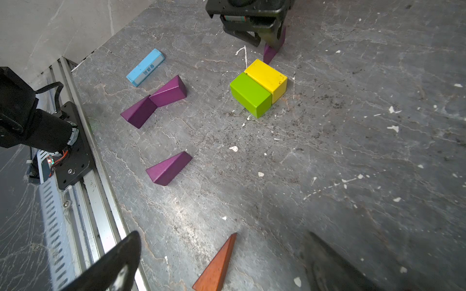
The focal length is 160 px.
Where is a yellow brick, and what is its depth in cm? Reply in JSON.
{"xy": [265, 75], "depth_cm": 23.7}
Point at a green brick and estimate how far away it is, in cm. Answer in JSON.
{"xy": [250, 93], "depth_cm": 23.4}
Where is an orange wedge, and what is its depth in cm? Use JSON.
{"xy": [217, 267], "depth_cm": 16.8}
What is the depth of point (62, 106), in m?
0.370
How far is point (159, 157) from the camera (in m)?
0.269
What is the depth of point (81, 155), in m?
0.301
